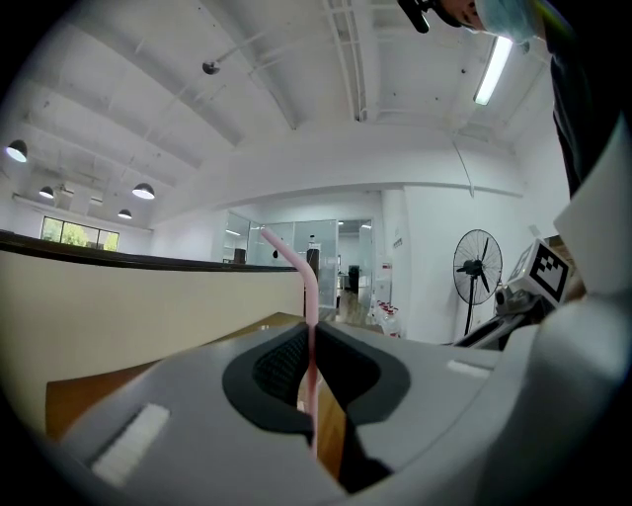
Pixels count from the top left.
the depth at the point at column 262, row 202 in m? 2.6
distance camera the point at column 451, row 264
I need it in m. 1.5
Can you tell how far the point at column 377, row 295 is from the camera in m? 2.7
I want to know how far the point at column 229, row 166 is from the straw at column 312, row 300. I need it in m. 3.7
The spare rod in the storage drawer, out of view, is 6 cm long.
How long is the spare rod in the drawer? 6 cm
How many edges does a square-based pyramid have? 8 edges
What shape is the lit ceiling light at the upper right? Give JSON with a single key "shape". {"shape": "long thin bar"}
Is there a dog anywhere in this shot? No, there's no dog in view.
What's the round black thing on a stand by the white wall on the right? a pedestal fan
